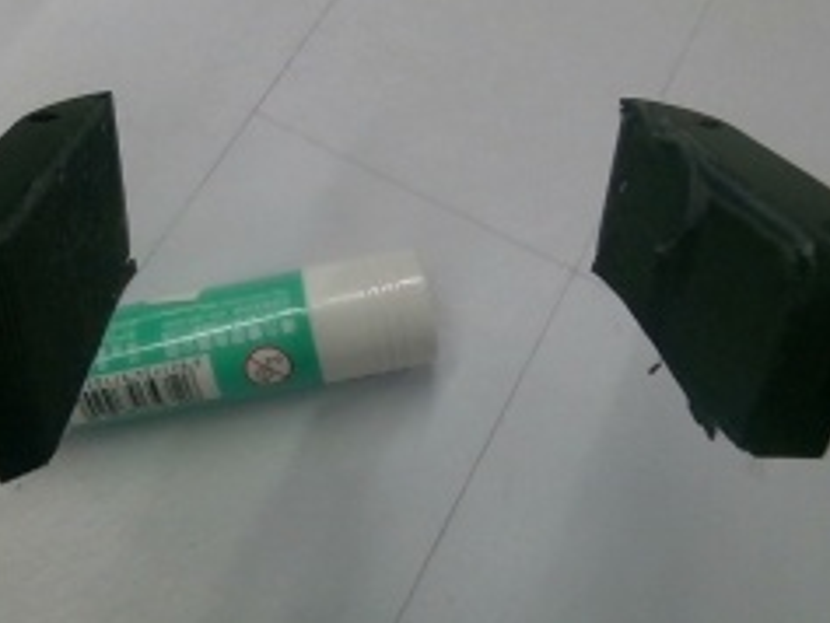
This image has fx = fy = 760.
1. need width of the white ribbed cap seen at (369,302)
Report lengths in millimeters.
~26 millimeters
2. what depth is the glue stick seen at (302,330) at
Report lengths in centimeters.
~15.9 centimeters
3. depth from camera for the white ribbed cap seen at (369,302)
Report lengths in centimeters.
~16.2 centimeters
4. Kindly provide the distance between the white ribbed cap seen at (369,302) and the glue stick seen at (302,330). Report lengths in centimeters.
~1.5 centimeters
